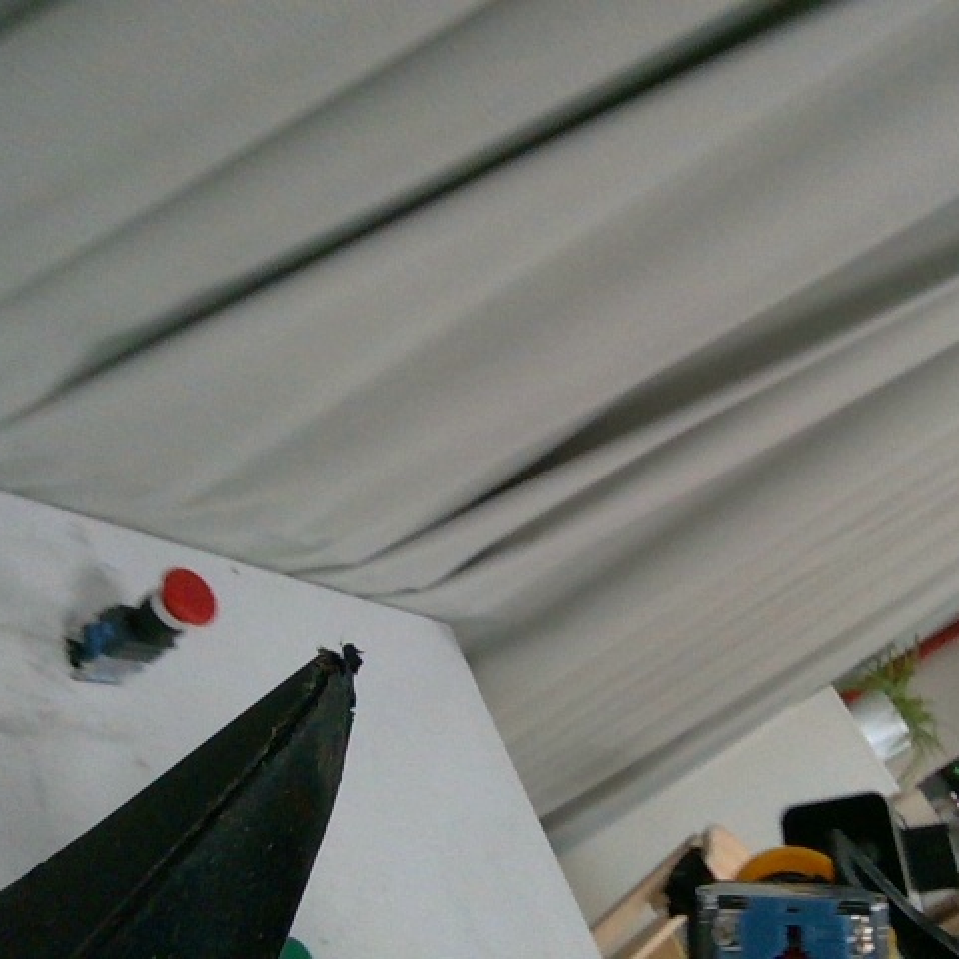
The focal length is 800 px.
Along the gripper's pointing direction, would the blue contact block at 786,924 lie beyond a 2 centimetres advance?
yes
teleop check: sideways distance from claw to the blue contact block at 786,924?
4.0 centimetres right
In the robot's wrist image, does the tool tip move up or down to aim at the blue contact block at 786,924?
down
